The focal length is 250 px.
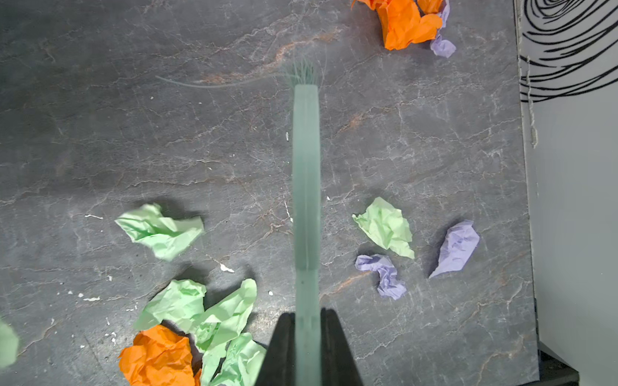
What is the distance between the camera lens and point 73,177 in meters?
0.237

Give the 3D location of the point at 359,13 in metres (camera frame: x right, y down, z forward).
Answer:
(0.062, -0.208, 0.299)

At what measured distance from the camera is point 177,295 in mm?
244

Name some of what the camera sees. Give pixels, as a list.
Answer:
- pale green brush (305,172)

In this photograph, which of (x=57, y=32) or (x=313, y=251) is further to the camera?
(x=57, y=32)

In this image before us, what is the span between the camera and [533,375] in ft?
1.161

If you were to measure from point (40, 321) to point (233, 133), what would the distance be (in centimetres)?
24.3

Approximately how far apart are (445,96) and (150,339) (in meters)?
0.424

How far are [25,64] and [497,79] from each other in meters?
0.543

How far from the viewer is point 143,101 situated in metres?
0.249

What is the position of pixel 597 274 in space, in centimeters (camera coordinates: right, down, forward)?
(37.8, 9.9, 33.7)

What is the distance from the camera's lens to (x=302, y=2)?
28.4 cm

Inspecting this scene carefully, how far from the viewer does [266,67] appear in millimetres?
275

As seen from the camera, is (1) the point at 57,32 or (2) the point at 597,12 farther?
(2) the point at 597,12

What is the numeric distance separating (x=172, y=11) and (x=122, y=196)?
0.188 metres

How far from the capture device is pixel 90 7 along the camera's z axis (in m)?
0.238

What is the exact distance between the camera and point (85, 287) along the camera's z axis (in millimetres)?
240

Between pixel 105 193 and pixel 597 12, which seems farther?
pixel 597 12
